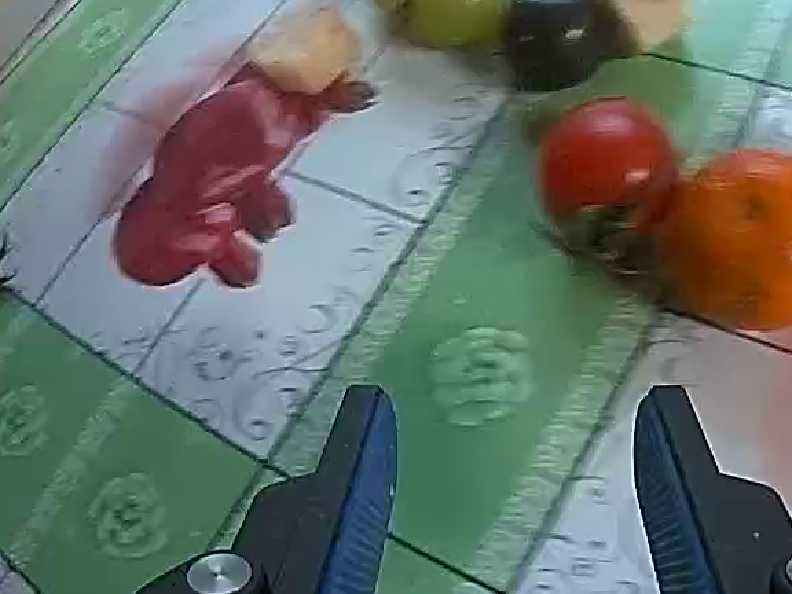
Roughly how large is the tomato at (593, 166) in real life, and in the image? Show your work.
Real size ≈ 2.9 cm
Opposite edges: (539, 176), (674, 153)
Size in pixels = √((674 − 539)² + (176 − 153)²) = 137 px
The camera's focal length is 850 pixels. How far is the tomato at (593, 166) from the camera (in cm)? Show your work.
Depth = focal length × real size ÷ size in pixels = 850 × 2.9 ÷ 137 = 18.0 cm
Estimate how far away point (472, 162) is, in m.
0.213
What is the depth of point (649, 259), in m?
0.184
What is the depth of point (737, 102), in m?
0.207
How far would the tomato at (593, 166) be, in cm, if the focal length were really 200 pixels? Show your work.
Depth = focal length × real size ÷ size in pixels = 200 × 2.9 ÷ 137 = 4.2 cm
